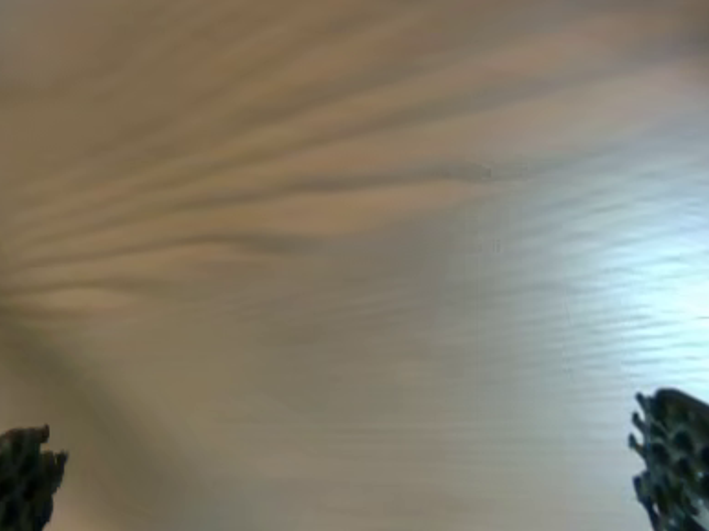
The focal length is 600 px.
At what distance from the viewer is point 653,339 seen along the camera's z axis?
16.1 cm

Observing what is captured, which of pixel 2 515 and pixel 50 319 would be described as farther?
pixel 50 319

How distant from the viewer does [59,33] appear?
8.20 inches

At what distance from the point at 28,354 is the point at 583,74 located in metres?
0.337

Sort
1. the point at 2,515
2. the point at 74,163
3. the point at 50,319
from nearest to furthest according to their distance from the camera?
the point at 2,515
the point at 74,163
the point at 50,319

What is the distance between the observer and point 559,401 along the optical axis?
0.184m

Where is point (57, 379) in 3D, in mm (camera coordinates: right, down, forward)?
(-176, 68, 344)

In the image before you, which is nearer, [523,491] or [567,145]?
[567,145]

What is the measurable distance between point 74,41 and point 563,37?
168 millimetres

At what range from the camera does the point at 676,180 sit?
139 mm

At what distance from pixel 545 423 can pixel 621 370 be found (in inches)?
1.29

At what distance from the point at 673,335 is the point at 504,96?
0.076 meters

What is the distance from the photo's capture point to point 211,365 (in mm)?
261

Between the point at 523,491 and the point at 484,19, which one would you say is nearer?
the point at 484,19

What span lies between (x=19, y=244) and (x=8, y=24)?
116 mm

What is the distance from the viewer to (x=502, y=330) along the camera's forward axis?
182 mm

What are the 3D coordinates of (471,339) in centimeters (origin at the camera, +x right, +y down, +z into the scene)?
(3.6, 2.3, 18.8)

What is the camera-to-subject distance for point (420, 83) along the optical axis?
0.156 meters

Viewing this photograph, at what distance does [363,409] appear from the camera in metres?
0.228

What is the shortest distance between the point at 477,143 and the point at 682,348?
0.246ft

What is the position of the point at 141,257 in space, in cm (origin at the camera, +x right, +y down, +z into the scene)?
(-9.0, -0.4, 24.7)

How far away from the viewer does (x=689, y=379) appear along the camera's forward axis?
16.1 cm

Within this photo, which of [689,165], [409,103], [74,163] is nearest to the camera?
[689,165]
